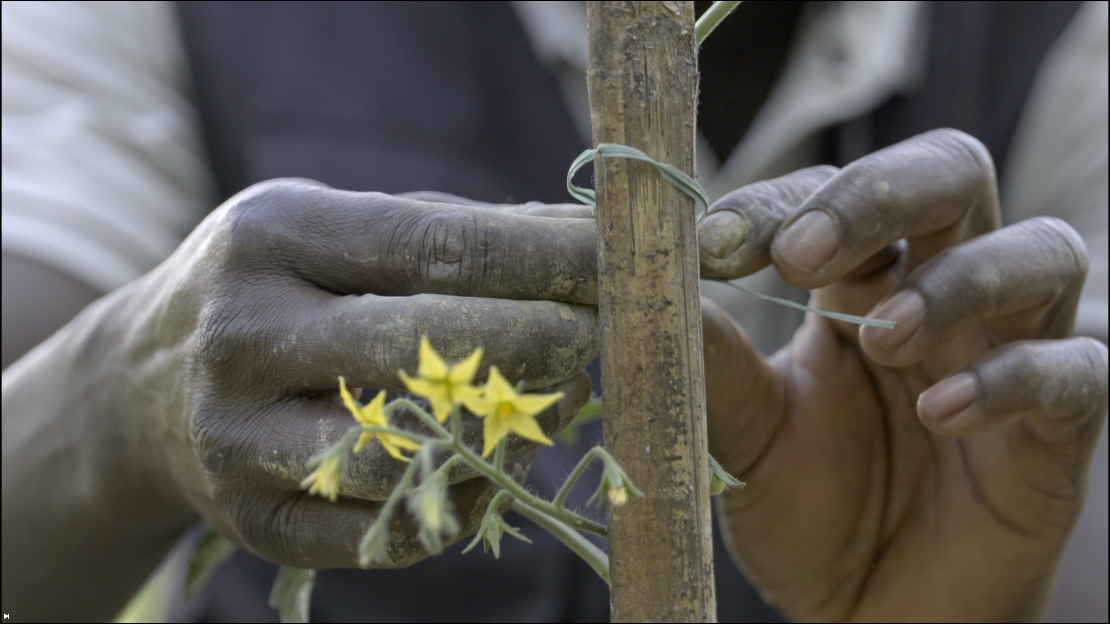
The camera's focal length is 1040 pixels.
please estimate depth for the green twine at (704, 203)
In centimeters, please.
25.7 cm.
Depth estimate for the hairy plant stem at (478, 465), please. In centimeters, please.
21.7 cm.
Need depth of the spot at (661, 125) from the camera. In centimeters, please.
24.7 cm.
